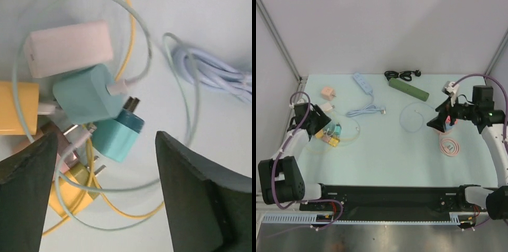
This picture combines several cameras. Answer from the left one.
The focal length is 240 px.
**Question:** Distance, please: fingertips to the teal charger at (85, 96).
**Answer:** 0.044 meters.

